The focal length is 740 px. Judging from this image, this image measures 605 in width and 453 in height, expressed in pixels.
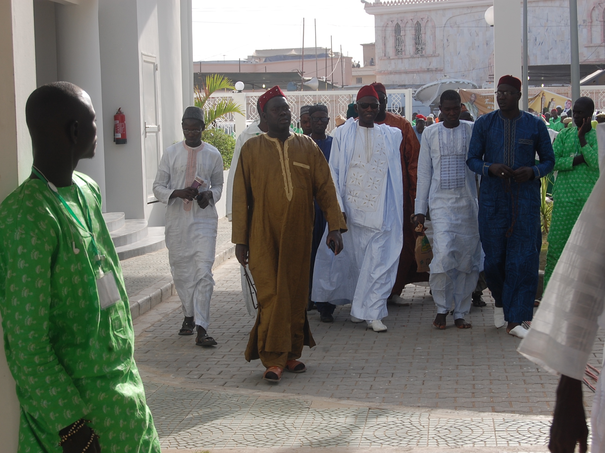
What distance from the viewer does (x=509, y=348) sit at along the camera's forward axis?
614cm

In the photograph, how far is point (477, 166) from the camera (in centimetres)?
644

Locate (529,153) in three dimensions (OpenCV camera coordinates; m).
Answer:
(1.96, -0.63, 6.42)

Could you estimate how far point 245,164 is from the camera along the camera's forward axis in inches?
217

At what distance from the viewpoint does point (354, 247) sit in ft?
24.5

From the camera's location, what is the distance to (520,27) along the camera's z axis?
13.0m

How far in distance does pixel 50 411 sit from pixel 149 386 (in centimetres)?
329

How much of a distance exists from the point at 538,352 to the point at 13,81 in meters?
2.05

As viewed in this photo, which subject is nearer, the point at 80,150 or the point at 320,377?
the point at 80,150

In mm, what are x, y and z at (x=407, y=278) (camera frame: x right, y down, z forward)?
(1159, 573, 8252)

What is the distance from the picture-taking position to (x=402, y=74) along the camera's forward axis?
2537 inches

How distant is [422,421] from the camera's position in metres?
4.27

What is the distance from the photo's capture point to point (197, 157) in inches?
269

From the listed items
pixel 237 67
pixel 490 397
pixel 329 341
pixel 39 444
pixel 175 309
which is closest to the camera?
pixel 39 444

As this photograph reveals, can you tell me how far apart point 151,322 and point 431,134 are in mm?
3356

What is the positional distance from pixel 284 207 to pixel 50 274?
3.32 metres

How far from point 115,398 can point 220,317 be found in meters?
5.51

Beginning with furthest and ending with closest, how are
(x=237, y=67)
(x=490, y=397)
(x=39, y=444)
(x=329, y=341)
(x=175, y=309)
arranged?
(x=237, y=67) → (x=175, y=309) → (x=329, y=341) → (x=490, y=397) → (x=39, y=444)

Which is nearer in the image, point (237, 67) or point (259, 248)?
point (259, 248)

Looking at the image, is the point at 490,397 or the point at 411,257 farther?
the point at 411,257

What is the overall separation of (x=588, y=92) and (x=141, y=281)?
24309 mm

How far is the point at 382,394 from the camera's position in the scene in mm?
5020

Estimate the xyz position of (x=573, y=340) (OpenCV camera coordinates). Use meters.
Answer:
(0.76, 0.32, 2.08)
